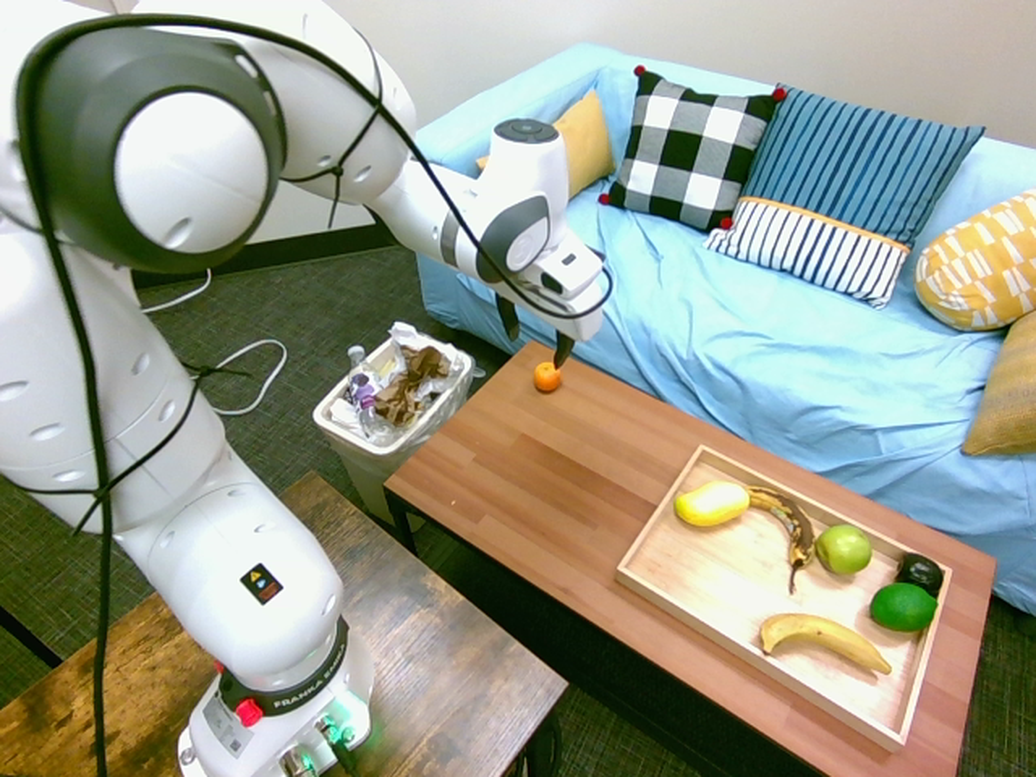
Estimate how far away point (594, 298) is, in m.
0.808
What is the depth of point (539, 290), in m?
0.846
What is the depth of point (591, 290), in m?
0.802
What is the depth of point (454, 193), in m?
0.687
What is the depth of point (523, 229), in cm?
67.0
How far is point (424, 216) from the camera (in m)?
0.694
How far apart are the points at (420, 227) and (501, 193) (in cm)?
9.7
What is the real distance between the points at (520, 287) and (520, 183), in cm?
20.8
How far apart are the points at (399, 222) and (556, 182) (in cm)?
17.6
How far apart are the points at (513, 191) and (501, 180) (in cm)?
1.8
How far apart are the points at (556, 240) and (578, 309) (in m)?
0.089
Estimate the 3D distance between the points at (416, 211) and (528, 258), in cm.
12.9
